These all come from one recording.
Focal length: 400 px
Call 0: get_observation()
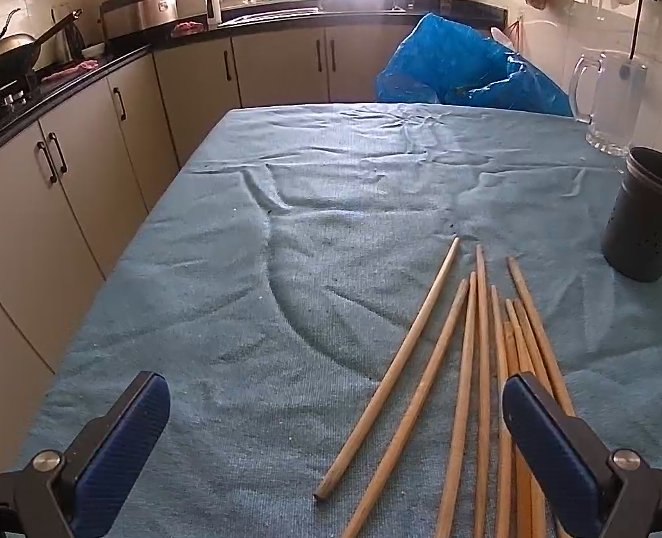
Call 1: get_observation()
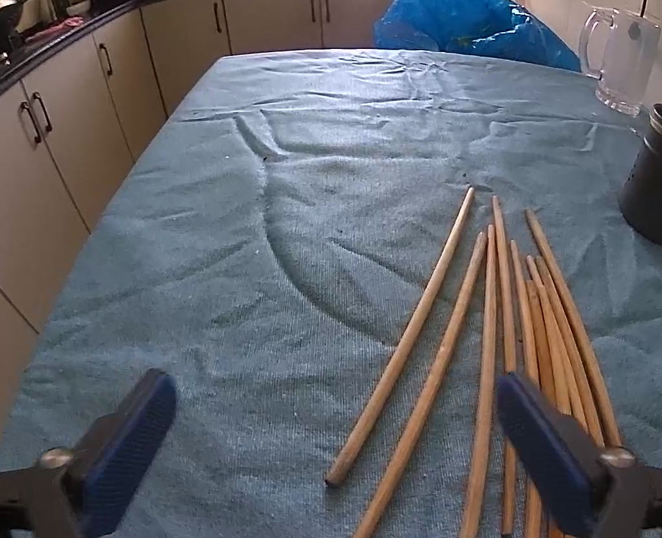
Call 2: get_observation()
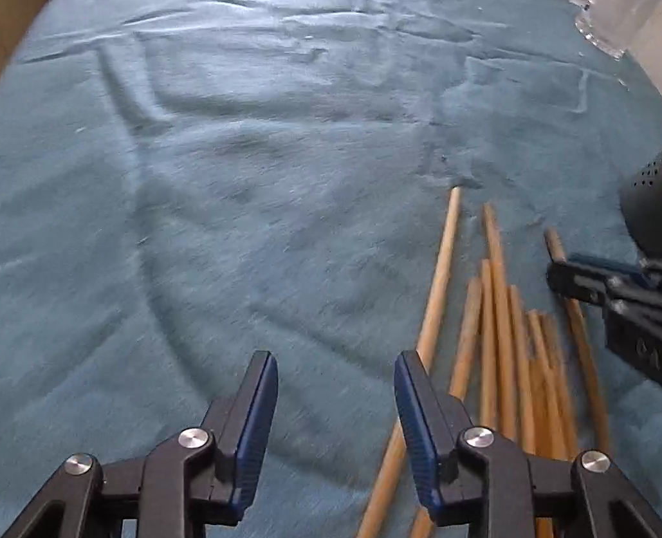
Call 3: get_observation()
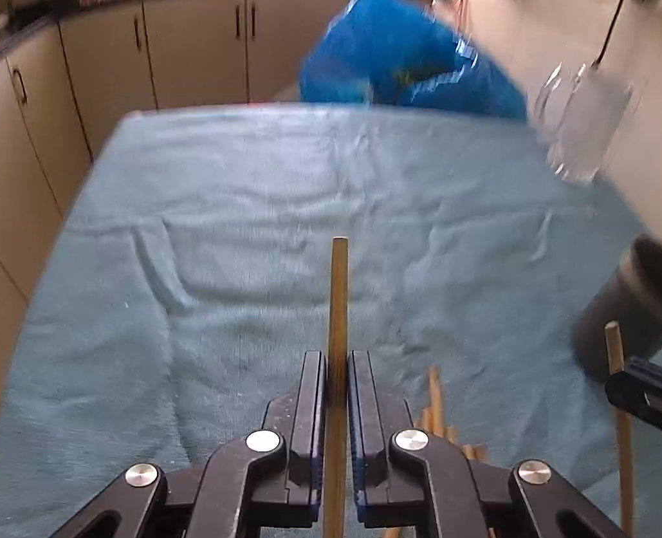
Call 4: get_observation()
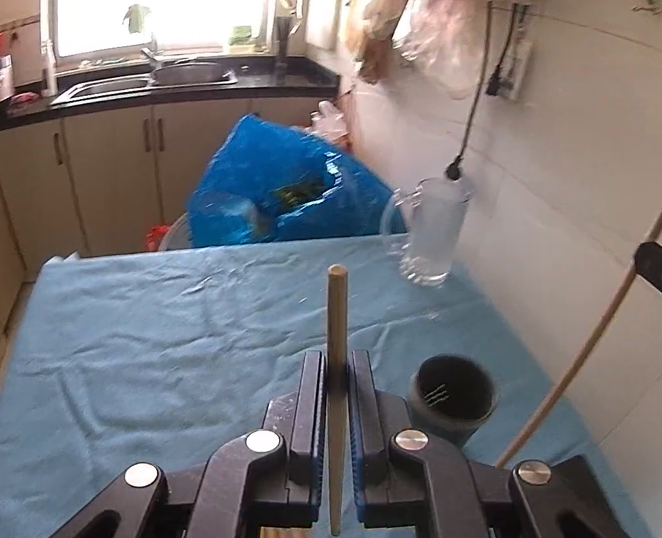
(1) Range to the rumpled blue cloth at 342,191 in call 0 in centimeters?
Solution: 40.4
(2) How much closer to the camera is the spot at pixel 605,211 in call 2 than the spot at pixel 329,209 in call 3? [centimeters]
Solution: 14.5
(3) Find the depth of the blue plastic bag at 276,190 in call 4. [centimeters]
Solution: 90.5
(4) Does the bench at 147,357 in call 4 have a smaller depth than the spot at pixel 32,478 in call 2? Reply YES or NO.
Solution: NO
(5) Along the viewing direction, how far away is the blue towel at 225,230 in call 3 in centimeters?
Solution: 34.5
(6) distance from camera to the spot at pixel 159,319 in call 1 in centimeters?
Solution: 22.5
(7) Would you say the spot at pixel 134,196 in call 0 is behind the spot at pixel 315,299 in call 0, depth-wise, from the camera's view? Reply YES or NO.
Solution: YES
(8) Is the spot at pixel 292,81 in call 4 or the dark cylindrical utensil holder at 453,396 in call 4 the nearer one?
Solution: dark cylindrical utensil holder at 453,396 in call 4
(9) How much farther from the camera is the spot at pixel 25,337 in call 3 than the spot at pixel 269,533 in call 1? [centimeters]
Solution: 10.4
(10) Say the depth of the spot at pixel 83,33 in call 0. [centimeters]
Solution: 142.3
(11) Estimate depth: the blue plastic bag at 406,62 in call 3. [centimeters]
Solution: 73.1
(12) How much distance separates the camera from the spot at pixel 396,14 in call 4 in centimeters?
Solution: 81.5
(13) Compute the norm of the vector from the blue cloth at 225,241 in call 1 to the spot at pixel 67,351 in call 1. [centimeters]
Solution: 13.4
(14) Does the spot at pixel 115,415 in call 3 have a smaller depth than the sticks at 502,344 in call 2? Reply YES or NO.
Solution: NO
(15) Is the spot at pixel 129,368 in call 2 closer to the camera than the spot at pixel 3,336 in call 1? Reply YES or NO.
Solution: YES
